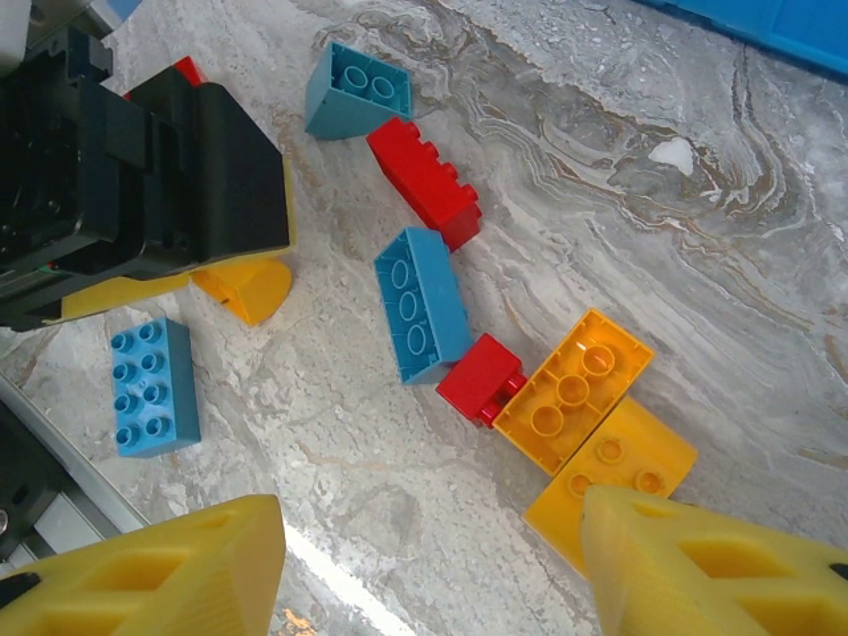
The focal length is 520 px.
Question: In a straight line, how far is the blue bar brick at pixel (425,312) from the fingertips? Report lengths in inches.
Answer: 5.1 in

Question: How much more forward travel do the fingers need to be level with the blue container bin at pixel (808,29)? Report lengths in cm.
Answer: 18.0 cm

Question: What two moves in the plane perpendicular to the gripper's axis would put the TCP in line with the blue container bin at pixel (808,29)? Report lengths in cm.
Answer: Right: 16.3 cm, up: 9.0 cm

